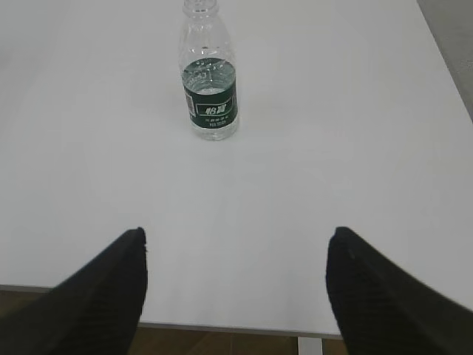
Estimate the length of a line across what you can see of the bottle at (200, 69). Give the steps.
True span ~ 5.7 cm
Endpoints: (179, 72), (234, 66)
Apparent span = sqrt((234 - 179)**2 + (72 - 66)**2) = 55 px
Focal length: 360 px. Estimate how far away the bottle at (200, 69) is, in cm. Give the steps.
Distance = focal length * true span / apparent span = 360 * 5.7 / 55 = 37.3 cm
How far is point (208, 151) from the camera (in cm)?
43.4
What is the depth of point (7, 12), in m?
0.61
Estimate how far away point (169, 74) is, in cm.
51.7
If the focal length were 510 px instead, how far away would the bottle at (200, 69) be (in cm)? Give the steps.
Distance = focal length * true span / apparent span = 510 * 5.7 / 55 = 52.9 cm
